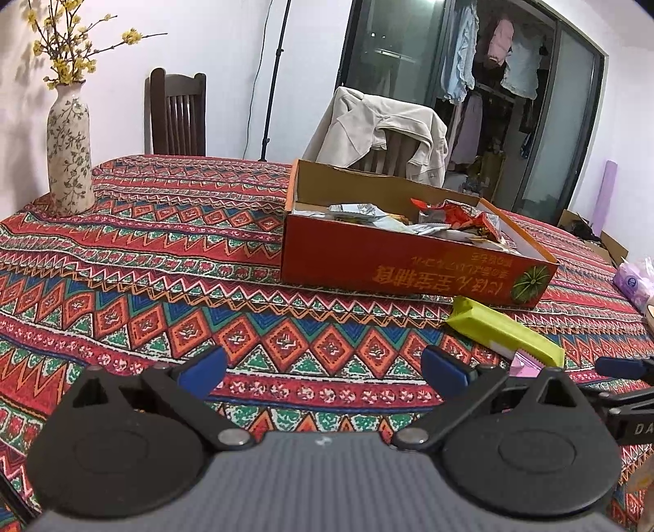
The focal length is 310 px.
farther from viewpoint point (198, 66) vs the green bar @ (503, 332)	point (198, 66)
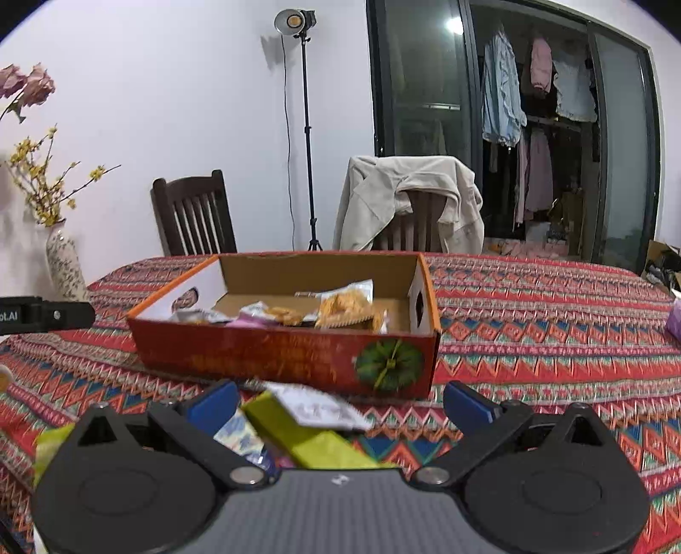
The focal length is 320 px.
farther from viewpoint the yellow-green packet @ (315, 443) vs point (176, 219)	point (176, 219)
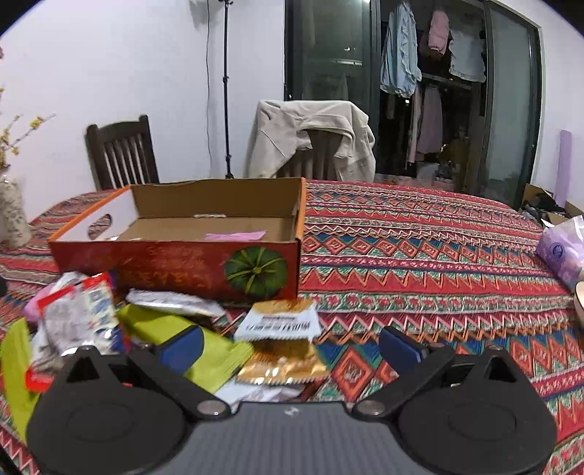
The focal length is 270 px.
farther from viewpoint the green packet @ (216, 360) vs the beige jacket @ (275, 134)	the beige jacket
